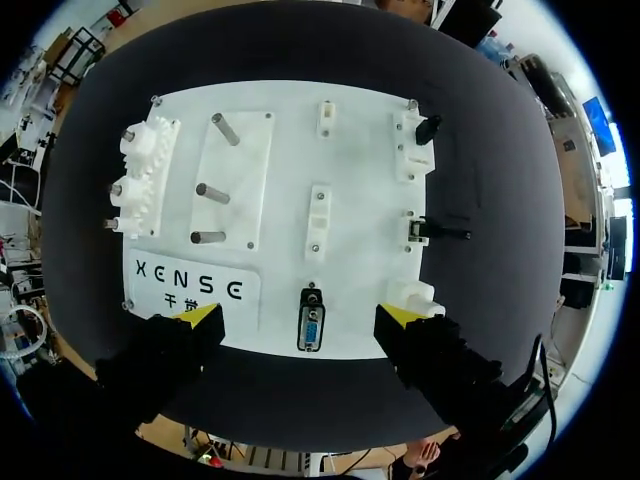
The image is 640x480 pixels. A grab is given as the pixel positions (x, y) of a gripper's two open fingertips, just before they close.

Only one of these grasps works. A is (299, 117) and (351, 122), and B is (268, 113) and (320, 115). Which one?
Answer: A

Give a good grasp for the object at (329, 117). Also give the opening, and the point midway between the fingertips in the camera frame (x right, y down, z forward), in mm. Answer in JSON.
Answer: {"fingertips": [[304, 118], [346, 119]], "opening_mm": 37, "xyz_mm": [15, -99, 162]}

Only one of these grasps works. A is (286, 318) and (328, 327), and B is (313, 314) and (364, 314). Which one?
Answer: A

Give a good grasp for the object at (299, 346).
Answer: [[283, 311], [336, 313]]

